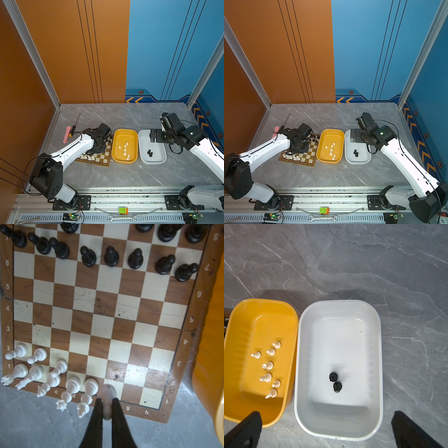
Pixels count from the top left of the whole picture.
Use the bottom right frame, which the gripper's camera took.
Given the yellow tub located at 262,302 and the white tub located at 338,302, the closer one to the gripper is the white tub.
